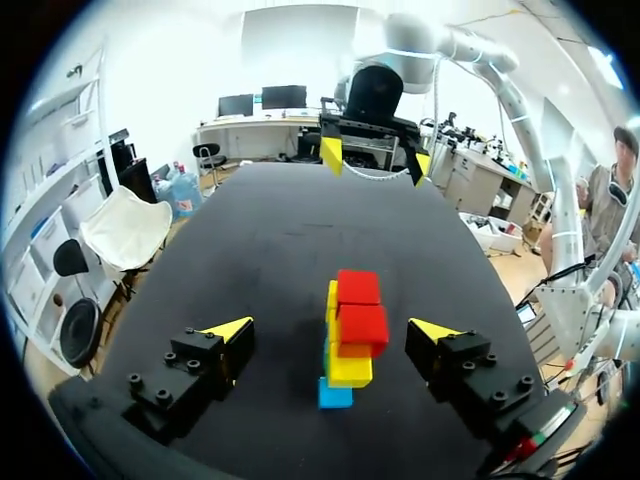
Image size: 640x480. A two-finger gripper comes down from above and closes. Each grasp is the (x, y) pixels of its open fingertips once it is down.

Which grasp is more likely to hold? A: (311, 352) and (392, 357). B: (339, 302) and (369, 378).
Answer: A

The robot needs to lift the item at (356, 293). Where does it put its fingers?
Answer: [[317, 321], [387, 327]]

